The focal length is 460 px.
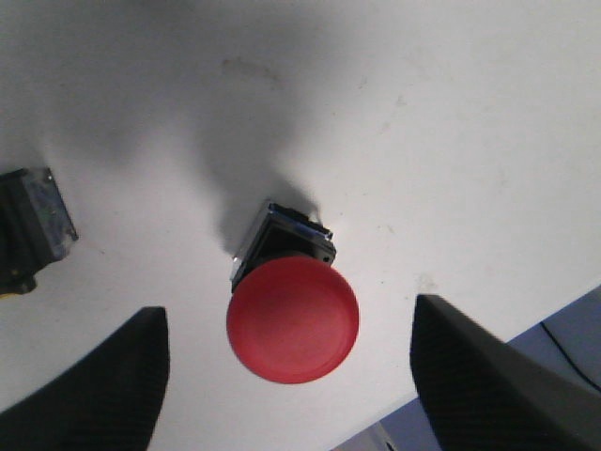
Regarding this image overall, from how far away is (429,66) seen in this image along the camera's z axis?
0.199 m

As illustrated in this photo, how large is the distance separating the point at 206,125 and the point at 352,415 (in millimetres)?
159

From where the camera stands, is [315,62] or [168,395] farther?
[168,395]

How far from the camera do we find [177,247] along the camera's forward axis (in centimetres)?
20.7

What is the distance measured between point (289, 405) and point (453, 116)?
15.8 cm

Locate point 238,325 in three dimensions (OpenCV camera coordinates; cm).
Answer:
(-1.8, 3.4, 13.0)

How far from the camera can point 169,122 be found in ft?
0.637

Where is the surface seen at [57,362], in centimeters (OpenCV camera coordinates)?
(-11.1, 7.2, 21.3)

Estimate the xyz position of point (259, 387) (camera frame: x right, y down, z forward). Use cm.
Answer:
(-2.0, 8.9, 22.6)

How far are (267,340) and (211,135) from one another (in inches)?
3.92

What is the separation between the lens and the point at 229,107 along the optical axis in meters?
0.195

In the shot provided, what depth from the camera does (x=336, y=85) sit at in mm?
197

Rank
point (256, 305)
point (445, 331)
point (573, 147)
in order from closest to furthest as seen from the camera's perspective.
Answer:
point (445, 331) < point (256, 305) < point (573, 147)

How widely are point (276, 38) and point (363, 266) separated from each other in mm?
108

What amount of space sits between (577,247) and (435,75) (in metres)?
0.112

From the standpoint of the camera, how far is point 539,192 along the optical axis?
0.217 m

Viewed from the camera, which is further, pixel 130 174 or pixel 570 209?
pixel 570 209

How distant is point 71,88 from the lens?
0.188 metres

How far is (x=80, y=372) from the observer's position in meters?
0.082

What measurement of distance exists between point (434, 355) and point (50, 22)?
0.183 meters

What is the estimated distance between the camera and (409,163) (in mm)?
207

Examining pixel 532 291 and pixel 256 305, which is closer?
pixel 256 305

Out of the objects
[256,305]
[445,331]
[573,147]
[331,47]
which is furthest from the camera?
[573,147]
